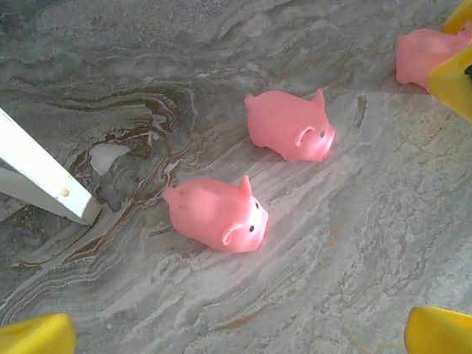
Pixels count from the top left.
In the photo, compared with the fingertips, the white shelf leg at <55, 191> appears higher.
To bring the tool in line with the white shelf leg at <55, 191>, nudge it left.
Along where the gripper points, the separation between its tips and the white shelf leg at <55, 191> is 0.054 m.
